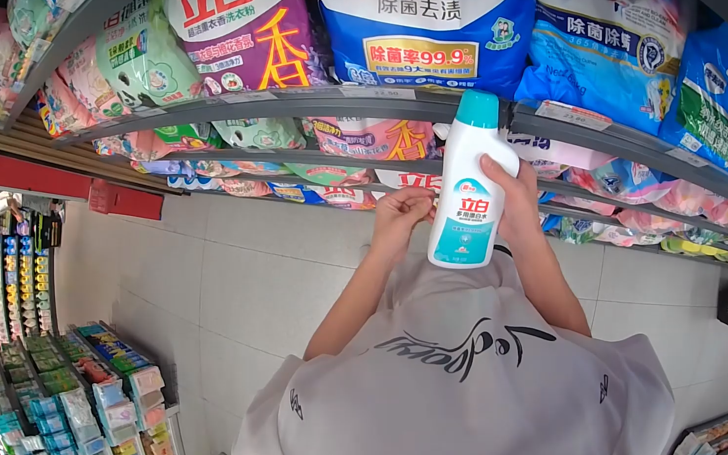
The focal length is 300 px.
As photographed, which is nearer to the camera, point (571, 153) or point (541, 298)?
point (541, 298)

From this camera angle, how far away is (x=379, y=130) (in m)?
0.550

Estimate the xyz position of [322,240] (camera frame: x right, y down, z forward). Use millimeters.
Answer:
(-230, 69, 1650)

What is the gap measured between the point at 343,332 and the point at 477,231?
0.818ft

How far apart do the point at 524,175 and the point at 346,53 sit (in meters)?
0.261

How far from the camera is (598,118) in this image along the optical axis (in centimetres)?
27.9

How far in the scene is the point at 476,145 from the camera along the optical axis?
12.43 inches

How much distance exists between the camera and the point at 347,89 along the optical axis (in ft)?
1.236

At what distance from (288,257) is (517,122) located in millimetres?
1601

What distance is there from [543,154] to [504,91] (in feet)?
0.542

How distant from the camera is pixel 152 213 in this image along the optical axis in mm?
2014

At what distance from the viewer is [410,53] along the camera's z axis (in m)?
0.272

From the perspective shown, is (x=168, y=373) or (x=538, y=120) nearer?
(x=538, y=120)

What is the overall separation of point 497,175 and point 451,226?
93 mm

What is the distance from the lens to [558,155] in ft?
1.321

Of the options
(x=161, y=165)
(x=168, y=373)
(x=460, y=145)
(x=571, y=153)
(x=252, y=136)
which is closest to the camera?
(x=460, y=145)

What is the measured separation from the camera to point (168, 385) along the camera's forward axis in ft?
6.584

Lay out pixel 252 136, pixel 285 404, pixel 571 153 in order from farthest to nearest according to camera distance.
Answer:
pixel 252 136
pixel 571 153
pixel 285 404

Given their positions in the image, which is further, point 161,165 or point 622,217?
point 161,165

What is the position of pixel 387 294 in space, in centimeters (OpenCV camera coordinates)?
(4.4, 12.9, 57.3)

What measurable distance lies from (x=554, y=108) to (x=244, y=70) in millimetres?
419

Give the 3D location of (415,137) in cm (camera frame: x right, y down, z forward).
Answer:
(10.1, -18.0, 57.9)

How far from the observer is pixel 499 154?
316mm
